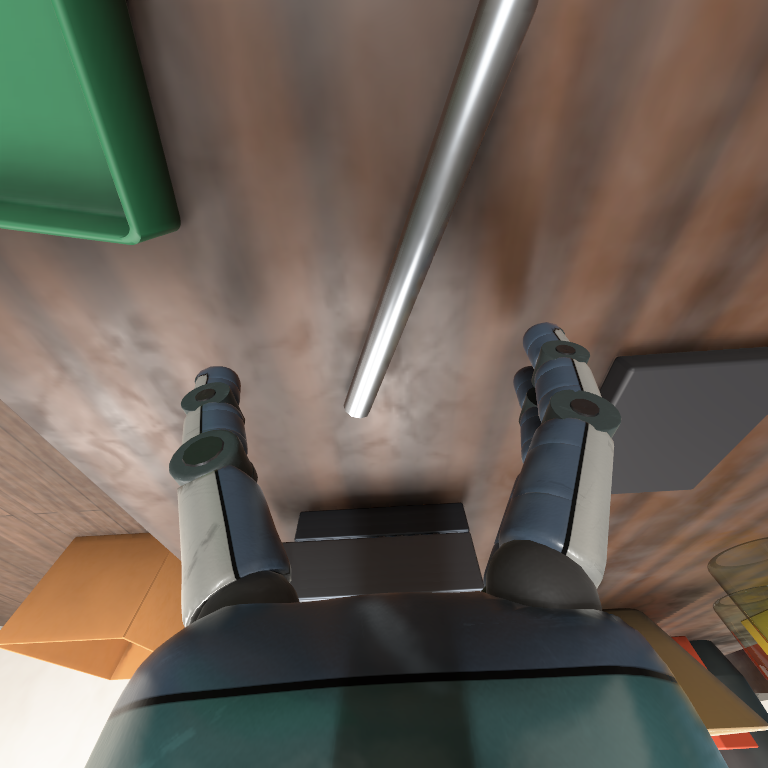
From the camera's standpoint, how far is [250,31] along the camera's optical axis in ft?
0.288

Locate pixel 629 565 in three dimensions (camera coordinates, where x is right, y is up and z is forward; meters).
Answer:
(0.286, -0.212, 0.337)

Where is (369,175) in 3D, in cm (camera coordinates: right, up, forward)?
(-0.5, 7.9, 11.0)

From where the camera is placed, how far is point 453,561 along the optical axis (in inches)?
8.27

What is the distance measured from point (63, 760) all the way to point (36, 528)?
1.941m

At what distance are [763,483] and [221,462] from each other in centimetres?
40.1

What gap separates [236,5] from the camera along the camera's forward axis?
0.085 metres

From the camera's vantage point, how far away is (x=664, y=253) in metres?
0.130

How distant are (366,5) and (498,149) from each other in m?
0.058

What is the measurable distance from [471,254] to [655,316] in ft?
0.343

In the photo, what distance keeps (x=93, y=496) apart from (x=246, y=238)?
2.218 meters

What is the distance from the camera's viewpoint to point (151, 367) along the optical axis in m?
0.159

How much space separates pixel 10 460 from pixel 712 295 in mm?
2352

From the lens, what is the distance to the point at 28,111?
0.094 meters

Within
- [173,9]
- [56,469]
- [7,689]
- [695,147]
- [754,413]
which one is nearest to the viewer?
[173,9]

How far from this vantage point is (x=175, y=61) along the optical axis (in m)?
0.091

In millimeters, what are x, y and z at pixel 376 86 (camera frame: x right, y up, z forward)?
(-2, 98, 96)

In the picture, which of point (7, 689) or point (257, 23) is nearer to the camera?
point (257, 23)

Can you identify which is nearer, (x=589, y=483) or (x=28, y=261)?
(x=589, y=483)

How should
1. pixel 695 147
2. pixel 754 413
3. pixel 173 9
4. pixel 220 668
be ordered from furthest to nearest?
pixel 754 413 > pixel 695 147 > pixel 173 9 > pixel 220 668

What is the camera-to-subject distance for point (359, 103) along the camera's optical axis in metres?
0.098

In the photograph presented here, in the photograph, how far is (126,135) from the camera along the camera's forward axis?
8.7 centimetres

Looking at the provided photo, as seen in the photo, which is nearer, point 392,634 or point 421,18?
point 392,634
